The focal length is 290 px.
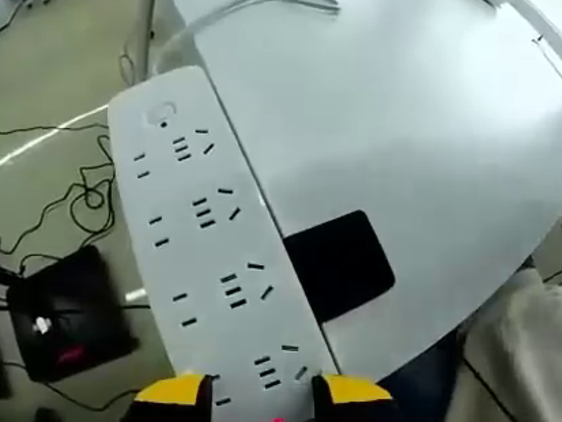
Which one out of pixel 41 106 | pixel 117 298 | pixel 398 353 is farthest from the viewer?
pixel 41 106

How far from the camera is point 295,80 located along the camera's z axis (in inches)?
8.18

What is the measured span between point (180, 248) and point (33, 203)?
46.09 inches

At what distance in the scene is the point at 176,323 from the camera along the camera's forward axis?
120mm

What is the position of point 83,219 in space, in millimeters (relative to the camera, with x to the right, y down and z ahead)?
(-702, 13, 845)

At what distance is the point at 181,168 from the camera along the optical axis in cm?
14.8

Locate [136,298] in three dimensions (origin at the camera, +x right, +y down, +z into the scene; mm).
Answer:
(-455, 270, 787)

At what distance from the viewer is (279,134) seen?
184mm

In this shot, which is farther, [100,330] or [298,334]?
[100,330]

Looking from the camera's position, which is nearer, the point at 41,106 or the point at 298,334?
the point at 298,334

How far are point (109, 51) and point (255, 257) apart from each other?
1690 millimetres

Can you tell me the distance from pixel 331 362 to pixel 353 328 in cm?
2.9

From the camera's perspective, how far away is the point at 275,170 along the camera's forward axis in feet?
0.565

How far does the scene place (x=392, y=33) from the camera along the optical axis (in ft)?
0.918

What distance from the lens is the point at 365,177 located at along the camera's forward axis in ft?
0.598

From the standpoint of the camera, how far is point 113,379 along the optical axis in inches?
26.41

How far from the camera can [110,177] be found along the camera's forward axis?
3.016 feet

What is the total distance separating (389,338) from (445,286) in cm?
5.6

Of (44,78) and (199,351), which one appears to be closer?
(199,351)

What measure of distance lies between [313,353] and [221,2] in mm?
336

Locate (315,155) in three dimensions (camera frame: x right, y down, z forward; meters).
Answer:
(0.022, -0.036, 0.181)

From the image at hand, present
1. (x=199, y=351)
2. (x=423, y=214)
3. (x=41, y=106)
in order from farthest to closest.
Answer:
1. (x=41, y=106)
2. (x=423, y=214)
3. (x=199, y=351)

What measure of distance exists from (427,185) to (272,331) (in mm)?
151
